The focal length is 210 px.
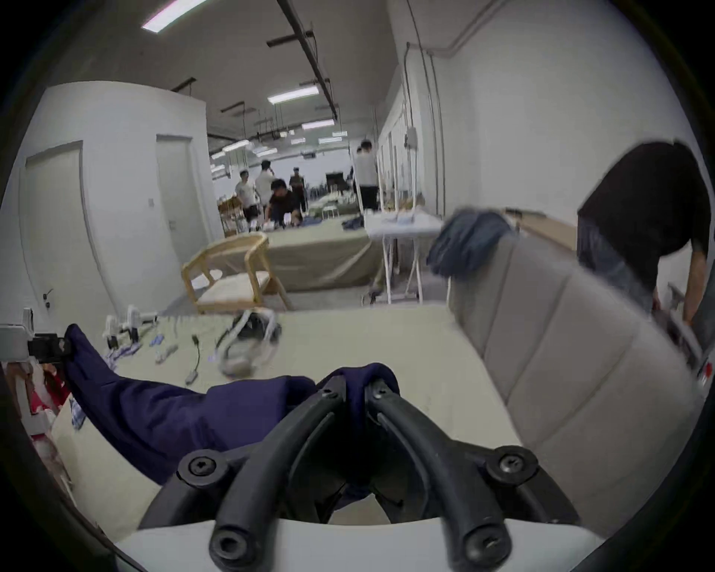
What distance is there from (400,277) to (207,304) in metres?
1.690

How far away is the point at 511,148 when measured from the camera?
1.410 meters

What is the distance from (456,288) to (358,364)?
0.377 meters

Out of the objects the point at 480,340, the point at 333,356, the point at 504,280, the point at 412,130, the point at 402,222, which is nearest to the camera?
the point at 504,280

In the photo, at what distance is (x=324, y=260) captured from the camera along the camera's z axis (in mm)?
1855

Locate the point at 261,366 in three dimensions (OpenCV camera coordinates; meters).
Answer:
(-0.292, 0.244, 0.578)

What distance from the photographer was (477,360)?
1.696 feet

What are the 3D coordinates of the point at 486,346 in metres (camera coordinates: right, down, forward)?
(0.326, 0.152, 0.459)

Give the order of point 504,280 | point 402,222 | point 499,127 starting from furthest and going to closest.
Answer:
1. point 499,127
2. point 402,222
3. point 504,280

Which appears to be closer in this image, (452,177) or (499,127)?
(499,127)

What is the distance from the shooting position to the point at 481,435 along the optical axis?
33.1 centimetres

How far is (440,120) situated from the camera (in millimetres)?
2438

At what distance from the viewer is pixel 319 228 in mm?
2026

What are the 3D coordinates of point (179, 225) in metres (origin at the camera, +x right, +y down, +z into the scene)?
(-2.673, -0.928, 2.363)

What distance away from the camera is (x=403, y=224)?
95.4 cm

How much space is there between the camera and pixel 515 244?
1.075ft

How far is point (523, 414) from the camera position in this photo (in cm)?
28.9

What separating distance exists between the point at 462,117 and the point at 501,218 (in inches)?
112.61

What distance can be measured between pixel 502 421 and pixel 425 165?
3.370 metres

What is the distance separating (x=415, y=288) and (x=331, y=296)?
0.780m

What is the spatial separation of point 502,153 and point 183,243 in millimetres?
4313

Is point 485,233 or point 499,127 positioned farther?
point 499,127
